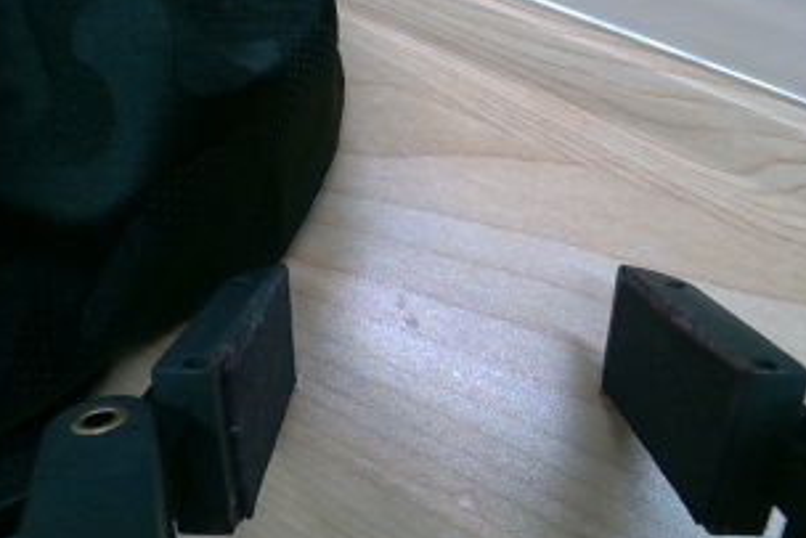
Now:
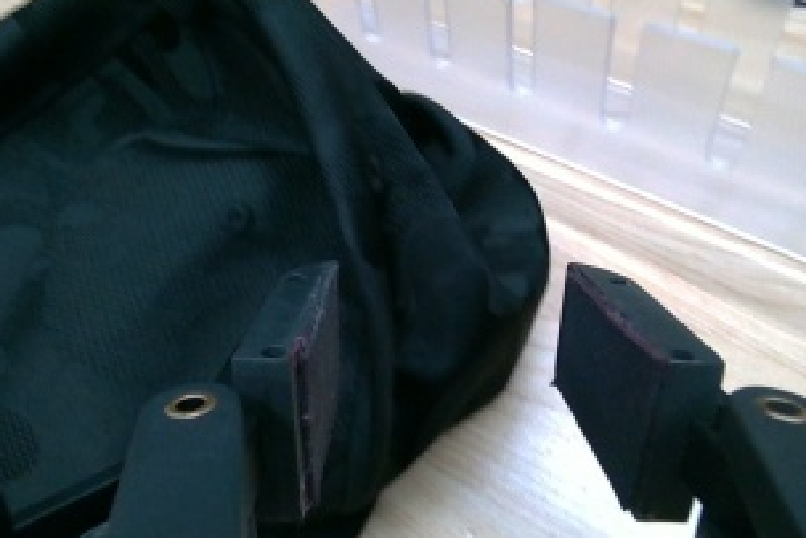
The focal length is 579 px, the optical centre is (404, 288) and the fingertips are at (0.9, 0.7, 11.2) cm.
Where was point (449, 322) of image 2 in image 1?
[122, 119]
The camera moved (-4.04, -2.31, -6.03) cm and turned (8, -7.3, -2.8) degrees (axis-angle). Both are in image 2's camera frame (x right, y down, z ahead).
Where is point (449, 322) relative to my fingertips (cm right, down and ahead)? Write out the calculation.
Same point in image 1: (122, 119)
Lens distortion: small
Corrected for the turn = (122, 119) rotated by (-8, 7.3, 2.8) degrees = (221, 199)
Parallax in x = 221 - 449 = -228 px
Pixels from centre = 221 - 404 = -183 px
Depth = (focal length * move right - pixels from centre * move ahead) / parallax = (579 * (-4.04) - (-183) * (-6.03)) / (-228) = (-2339.16 - 1103.49) / (-228) = -3442.65 / (-228) = 15.1 cm
Right of the camera = (x - centre x) * depth / focal length = (449 - 404) * 15.1 / 579 = 1.2 cm
Down from the camera = (y - centre y) * depth / focal length = (322 - 288) * 15.1 / 579 = 0.9 cm
Offset = (right, down, depth) - fingertips = (1.2, 0.9, 15.1) - (0.9, 0.7, 11.2) = (0.3, 0.2, 3.9) cm
Is that point where the fingertips would close? no
